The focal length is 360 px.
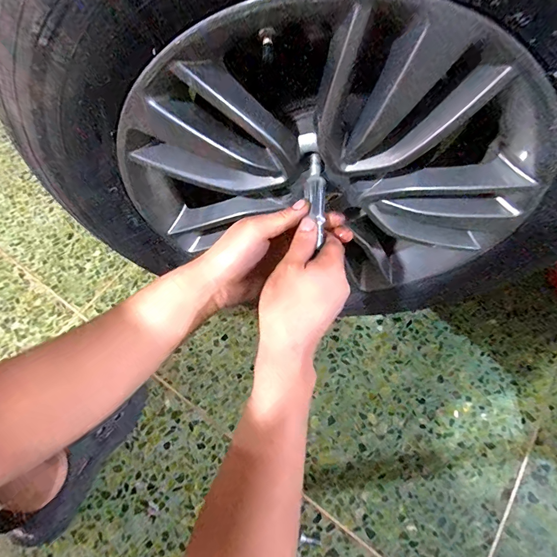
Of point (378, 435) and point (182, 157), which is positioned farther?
point (378, 435)

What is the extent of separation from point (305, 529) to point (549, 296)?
26.07 inches

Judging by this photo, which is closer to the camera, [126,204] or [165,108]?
[165,108]

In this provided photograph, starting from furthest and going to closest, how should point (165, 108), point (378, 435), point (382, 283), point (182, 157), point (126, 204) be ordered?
point (378, 435) > point (382, 283) > point (126, 204) > point (182, 157) > point (165, 108)

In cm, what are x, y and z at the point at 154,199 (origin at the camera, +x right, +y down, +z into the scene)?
(-15.5, -9.9, 45.0)

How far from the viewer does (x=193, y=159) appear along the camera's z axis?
39.1 cm

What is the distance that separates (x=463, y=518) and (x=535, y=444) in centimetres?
19.0

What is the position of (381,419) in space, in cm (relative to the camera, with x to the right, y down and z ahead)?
(19.2, 26.3, 67.0)

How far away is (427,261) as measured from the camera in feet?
1.813

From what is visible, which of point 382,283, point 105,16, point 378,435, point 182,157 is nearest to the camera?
point 105,16

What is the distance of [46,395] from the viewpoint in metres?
0.317

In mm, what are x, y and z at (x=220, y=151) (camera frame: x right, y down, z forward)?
(-61, -135, 381)

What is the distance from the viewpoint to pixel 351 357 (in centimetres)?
72.3

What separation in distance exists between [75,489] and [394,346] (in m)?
0.636

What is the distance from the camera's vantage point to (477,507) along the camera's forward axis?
606mm

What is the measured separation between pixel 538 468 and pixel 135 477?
704mm

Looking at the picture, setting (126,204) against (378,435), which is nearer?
(126,204)

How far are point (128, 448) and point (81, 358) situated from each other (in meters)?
0.407

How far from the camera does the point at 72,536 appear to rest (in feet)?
1.937

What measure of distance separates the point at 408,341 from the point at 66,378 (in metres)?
0.617

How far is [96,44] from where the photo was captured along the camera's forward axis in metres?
0.262

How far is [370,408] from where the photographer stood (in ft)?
2.232

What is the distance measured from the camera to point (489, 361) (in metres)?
0.714
